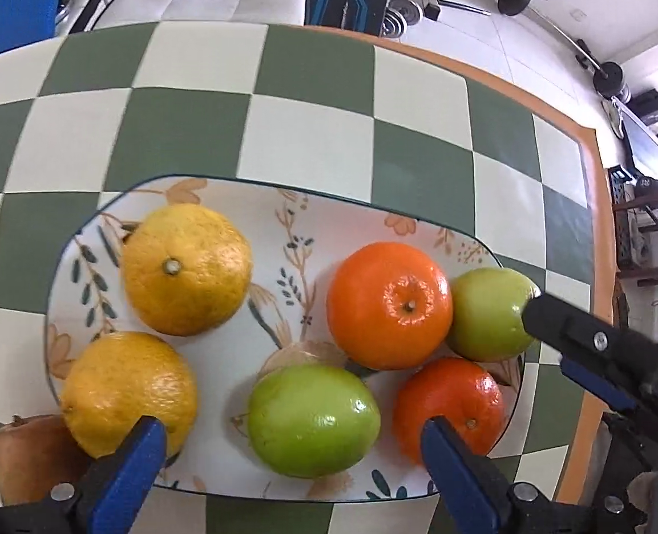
What depth would a depth sensor at the camera report for the surface at (x=29, y=420)? No need to be exact.
=> 0.12 metres
the depth at the surface at (x=28, y=224)? No need to be exact.
=> 0.15 metres
Say which is more distant from the camera: the surface at (x=416, y=459) or the surface at (x=152, y=420).
=> the surface at (x=416, y=459)
Give me the depth of the surface at (x=222, y=65). No need to be exact.
=> 0.20 metres
Give me the range from the camera to the surface at (x=427, y=283). No need to be exact.
=> 0.15 metres
How far is the surface at (x=445, y=302) from me, looking through this camera? No need to be exact.
=> 0.15 metres
